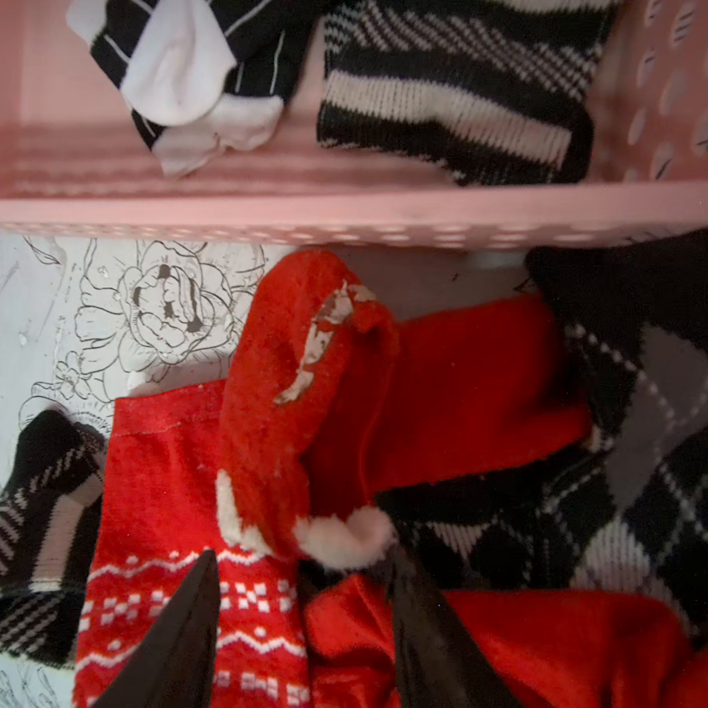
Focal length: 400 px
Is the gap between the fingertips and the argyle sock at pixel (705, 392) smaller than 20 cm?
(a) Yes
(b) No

(a)

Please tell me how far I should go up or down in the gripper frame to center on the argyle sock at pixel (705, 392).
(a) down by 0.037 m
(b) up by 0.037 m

(b)

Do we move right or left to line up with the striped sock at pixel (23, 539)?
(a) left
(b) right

(a)

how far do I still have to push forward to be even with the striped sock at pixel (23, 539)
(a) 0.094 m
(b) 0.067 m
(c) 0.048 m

(c)

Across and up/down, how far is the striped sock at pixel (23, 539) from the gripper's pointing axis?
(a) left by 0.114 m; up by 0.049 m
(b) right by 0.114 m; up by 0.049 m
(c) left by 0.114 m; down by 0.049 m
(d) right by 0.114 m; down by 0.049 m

(c)

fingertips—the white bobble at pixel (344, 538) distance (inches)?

0.6 in.

